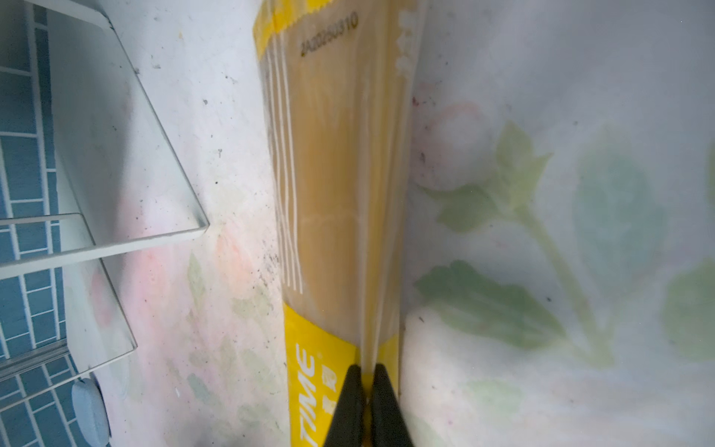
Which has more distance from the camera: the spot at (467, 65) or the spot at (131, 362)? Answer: the spot at (131, 362)
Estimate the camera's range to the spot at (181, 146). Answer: 19.6 centimetres
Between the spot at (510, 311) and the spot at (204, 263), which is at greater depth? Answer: the spot at (204, 263)
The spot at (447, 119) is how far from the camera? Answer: 9.5 centimetres
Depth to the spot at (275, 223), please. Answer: 15.6 centimetres
